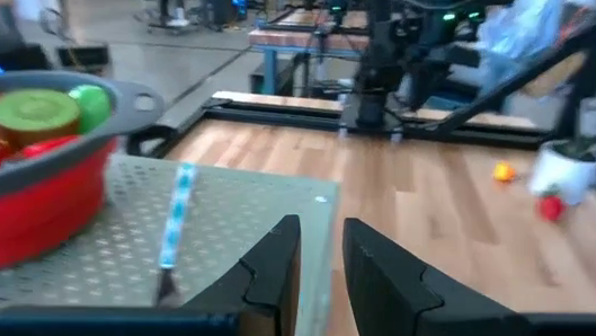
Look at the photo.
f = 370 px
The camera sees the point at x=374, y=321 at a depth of eight centimetres.
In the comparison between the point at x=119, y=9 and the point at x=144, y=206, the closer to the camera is the point at x=144, y=206.
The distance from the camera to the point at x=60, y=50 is three hundred seventy-five centimetres.
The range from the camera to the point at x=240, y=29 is five hundred forty-five centimetres.
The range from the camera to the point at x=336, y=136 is seventy-six centimetres.
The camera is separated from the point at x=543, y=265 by forty-five centimetres.
